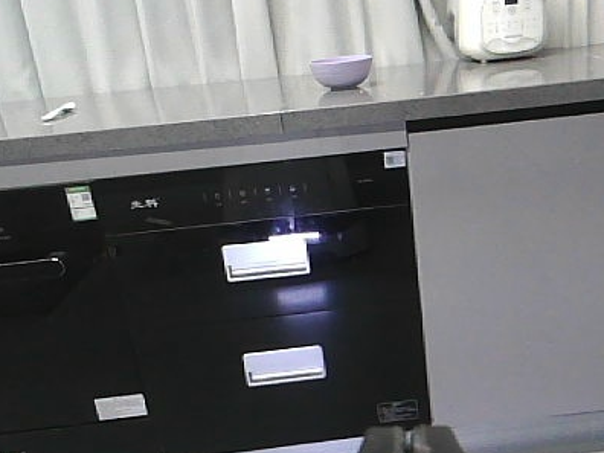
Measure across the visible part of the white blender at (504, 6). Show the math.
Actual size ≈ 21.3 cm
Opposite edges: (455, 6), (543, 6)
Size in the image = 543 − 455 = 88 px
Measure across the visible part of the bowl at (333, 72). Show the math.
Actual size ≈ 11.2 cm
Opposite edges: (314, 75), (368, 69)
Size in the image = √((368 − 314)² + (75 − 69)²) = 54 px
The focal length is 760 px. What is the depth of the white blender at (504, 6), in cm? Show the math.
Depth = focal length × actual size ÷ size in the image = 760 × 21.3 ÷ 88 = 184.0 cm
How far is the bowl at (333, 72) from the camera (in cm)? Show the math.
Depth = focal length × actual size ÷ size in the image = 760 × 11.2 ÷ 54 = 157.6 cm
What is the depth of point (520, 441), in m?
1.704
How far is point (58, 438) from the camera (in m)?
1.604
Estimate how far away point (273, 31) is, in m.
1.926
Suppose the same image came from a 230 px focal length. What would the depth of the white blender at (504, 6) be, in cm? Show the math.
Depth = focal length × actual size ÷ size in the image = 230 × 21.3 ÷ 88 = 55.7 cm
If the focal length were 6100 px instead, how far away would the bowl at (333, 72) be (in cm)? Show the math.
Depth = focal length × actual size ÷ size in the image = 6100 × 11.2 ÷ 54 = 1265.2 cm
